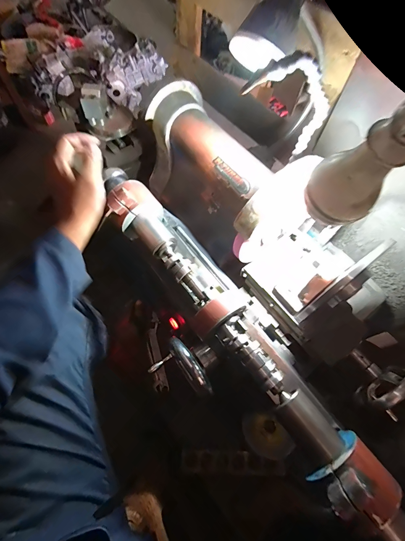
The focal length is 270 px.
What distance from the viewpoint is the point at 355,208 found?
0.955ft

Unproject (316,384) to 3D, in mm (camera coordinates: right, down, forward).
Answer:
(362, 362, 871)

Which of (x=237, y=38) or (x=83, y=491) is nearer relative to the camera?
(x=237, y=38)

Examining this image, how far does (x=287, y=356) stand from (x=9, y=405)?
457 mm

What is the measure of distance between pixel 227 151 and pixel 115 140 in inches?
12.97

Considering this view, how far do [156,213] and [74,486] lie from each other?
0.431 m

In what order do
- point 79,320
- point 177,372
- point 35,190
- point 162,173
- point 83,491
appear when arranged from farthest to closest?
1. point 35,190
2. point 177,372
3. point 162,173
4. point 79,320
5. point 83,491

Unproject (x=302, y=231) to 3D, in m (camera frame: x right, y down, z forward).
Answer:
(0.221, -0.086, 0.605)

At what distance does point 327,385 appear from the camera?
0.850 m

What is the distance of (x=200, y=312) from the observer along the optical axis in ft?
1.221

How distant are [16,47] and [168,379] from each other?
2.163 m

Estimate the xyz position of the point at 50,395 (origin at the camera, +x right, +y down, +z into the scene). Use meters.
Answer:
(-0.229, 0.187, 0.410)

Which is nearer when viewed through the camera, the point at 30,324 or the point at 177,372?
the point at 30,324

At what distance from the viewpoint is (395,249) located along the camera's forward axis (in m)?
0.605

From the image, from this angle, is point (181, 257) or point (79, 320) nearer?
point (181, 257)

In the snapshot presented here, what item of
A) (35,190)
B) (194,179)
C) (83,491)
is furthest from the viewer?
(35,190)

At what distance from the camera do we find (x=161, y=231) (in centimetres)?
49.6

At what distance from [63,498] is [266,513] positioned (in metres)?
0.398

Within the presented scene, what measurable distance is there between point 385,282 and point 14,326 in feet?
2.501

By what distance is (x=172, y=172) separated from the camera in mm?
629

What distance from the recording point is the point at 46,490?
37.2cm

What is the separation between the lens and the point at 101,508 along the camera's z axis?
41.0cm

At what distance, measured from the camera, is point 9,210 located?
144.6cm
